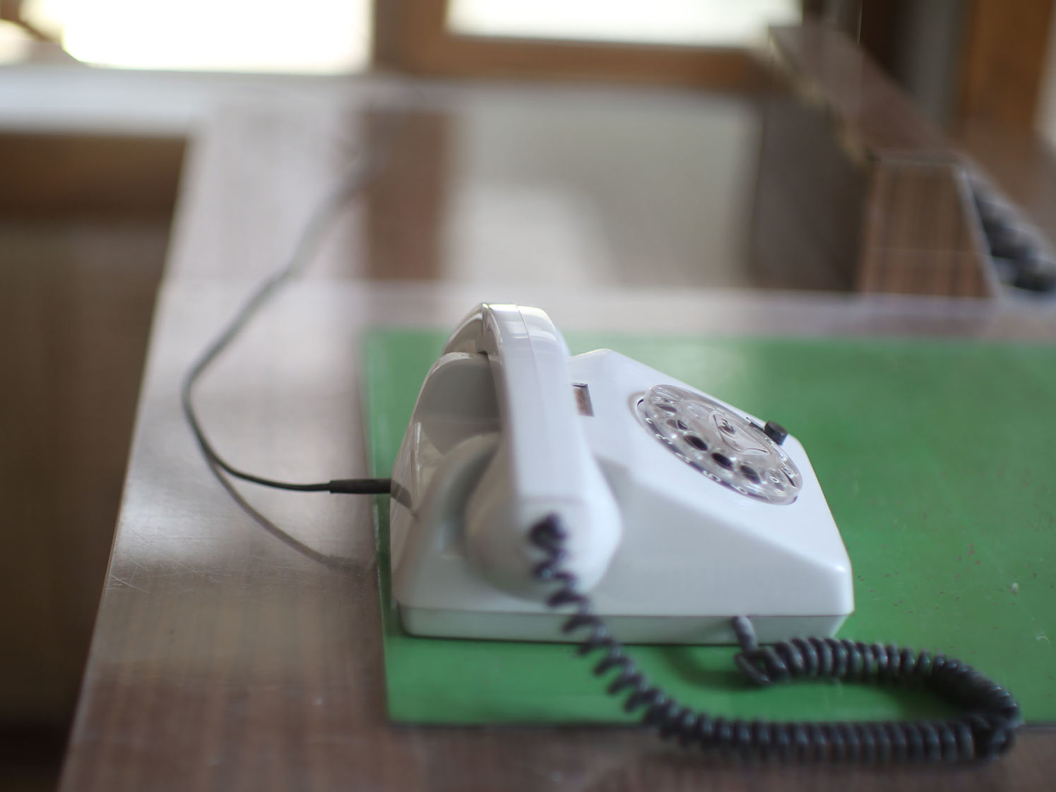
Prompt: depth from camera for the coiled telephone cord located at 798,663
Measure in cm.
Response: Somewhere near 99.7 centimeters.

